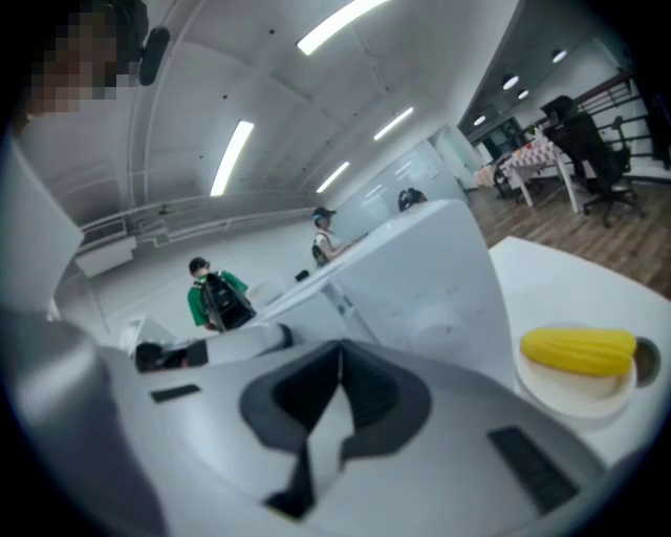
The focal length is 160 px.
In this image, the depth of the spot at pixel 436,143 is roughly 11.6 ft.
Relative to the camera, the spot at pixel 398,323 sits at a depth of 0.4 ft.
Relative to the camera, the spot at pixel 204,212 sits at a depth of 8.8 ft.
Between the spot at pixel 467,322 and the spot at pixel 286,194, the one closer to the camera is the spot at pixel 467,322.
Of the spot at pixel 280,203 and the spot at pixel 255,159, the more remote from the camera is the spot at pixel 280,203.
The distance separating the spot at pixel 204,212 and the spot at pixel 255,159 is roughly 5.2 ft.
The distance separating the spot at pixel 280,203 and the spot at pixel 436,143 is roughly 16.6 ft.
